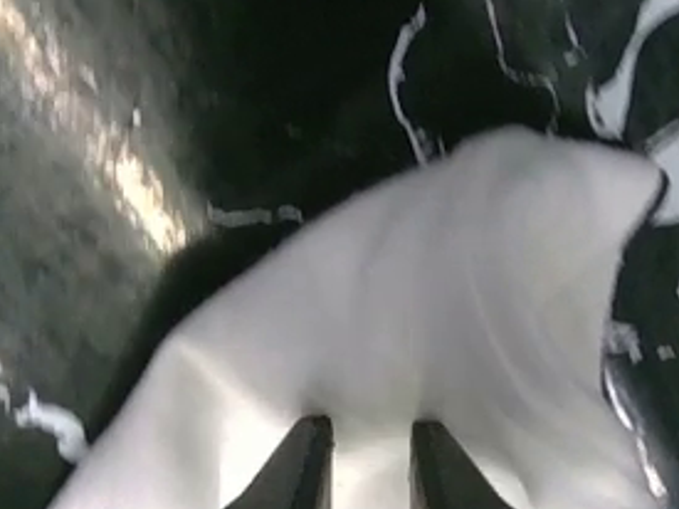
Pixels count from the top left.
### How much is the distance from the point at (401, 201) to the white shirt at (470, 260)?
0.5 in.

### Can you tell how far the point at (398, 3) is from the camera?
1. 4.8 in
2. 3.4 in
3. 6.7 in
1.

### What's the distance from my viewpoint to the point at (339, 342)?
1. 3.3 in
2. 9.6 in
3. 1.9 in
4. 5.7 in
4.

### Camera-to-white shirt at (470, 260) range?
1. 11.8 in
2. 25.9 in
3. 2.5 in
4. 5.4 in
4.

